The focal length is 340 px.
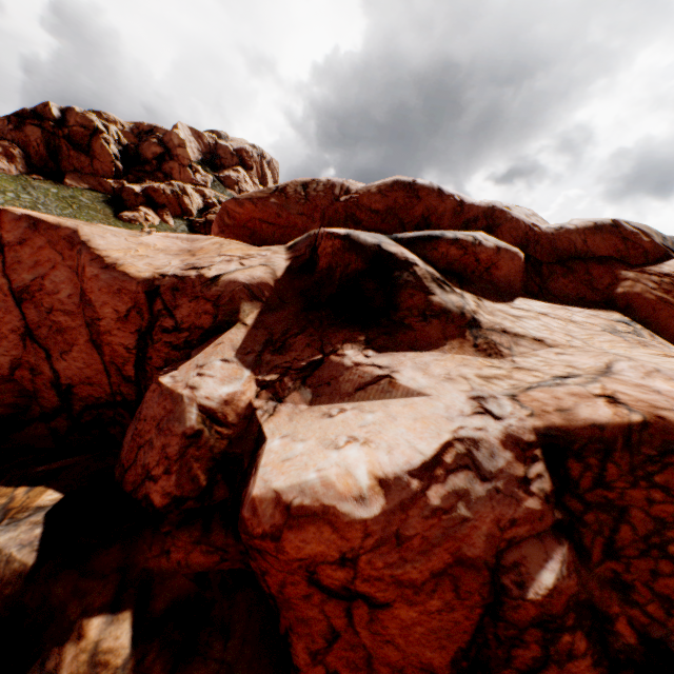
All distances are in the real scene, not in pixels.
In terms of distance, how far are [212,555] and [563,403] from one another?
33.1 ft

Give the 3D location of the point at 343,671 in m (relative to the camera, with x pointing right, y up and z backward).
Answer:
(0.15, -7.18, -7.23)

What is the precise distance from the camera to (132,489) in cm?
1034

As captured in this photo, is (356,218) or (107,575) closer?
(107,575)

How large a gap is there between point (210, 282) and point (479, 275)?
13220mm

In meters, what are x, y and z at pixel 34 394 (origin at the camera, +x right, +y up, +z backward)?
(-14.50, -2.75, -16.14)

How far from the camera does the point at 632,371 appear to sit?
9.66m

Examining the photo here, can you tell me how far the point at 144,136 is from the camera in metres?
66.4

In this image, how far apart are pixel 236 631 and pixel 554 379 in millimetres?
10959

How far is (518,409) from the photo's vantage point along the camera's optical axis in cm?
907

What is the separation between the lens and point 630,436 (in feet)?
25.0

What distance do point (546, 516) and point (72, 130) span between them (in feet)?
244

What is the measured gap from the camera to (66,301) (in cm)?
1591

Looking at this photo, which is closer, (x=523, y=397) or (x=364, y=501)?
(x=364, y=501)

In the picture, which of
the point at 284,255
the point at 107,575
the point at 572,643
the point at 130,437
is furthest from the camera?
the point at 284,255

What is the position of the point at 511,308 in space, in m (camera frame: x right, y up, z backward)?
(7.83, 1.30, -15.15)

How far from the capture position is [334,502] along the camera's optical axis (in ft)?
22.3

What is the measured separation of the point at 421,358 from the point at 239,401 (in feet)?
21.1

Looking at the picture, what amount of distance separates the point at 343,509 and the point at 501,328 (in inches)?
380

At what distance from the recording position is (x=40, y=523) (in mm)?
9102

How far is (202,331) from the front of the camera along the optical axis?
14.0 m

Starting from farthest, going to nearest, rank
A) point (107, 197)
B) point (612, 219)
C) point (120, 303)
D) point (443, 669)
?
point (107, 197) > point (612, 219) > point (120, 303) > point (443, 669)

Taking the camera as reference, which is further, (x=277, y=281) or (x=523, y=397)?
(x=277, y=281)
